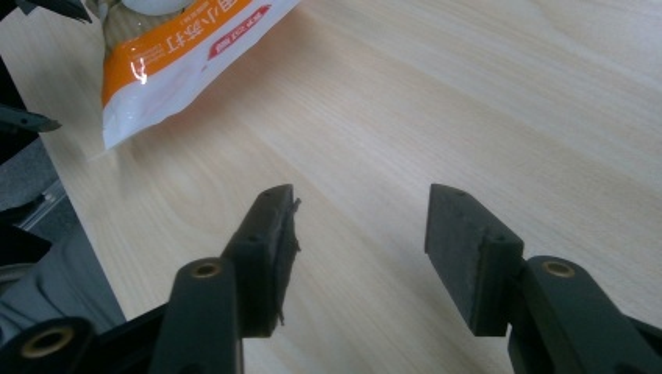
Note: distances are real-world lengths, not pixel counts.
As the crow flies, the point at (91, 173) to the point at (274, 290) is 20.5 centimetres.
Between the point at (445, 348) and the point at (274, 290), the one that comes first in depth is the point at (274, 290).
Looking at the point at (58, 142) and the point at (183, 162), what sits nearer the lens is the point at (183, 162).
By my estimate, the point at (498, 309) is 7.3 centimetres from the camera.
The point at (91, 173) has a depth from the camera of 21.9 centimetres.
